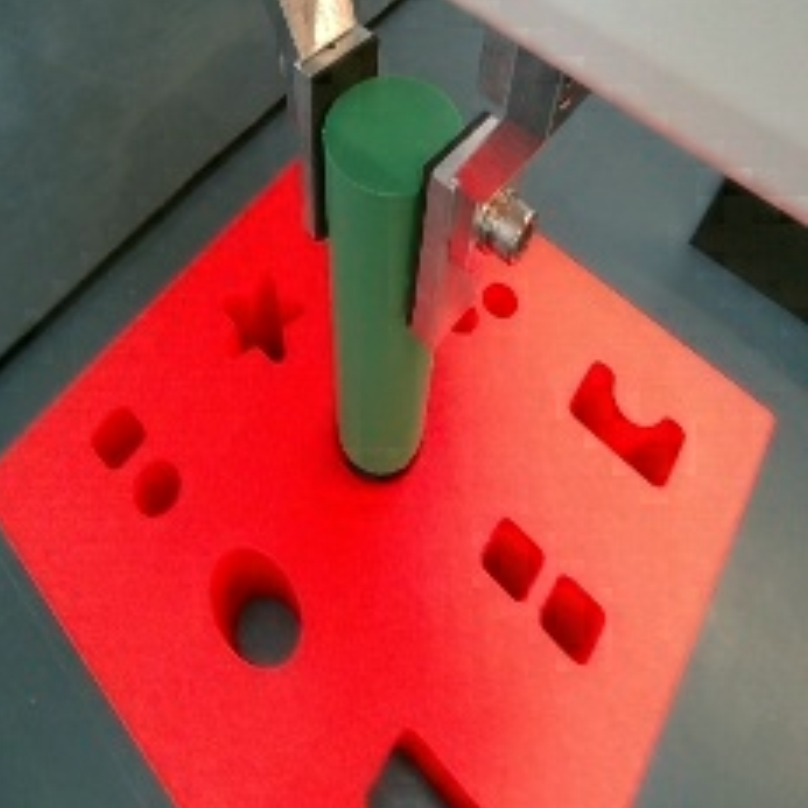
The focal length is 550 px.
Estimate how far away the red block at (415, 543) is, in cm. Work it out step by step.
Physical size ≈ 24.8 cm
Endpoints: (54, 408), (689, 646)
Apparent size = √((689 − 54)² + (646 − 408)²) = 678 px
Distance from the camera = focal length × physical size ÷ apparent size = 550 × 24.8 ÷ 678 = 20.1 cm
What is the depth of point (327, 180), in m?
0.13
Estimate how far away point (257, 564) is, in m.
0.21
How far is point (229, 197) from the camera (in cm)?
33.9
